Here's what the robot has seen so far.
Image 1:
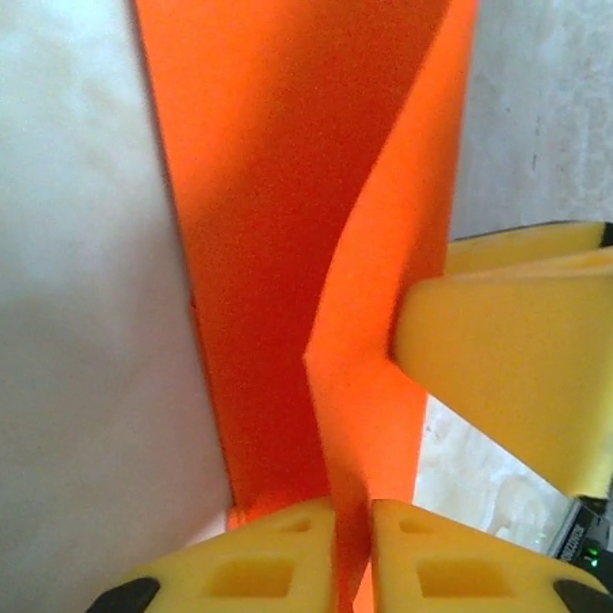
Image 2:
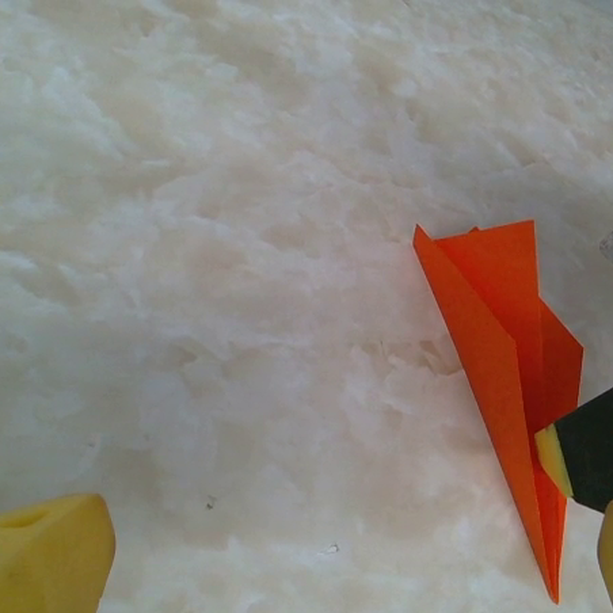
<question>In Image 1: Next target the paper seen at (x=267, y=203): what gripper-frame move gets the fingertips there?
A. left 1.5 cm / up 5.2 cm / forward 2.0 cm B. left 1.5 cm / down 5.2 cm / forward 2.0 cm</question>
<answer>A</answer>
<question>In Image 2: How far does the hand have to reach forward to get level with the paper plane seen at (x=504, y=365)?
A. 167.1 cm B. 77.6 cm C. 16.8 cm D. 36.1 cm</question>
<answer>C</answer>
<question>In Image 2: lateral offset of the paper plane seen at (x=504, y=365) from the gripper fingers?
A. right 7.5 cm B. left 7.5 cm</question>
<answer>A</answer>
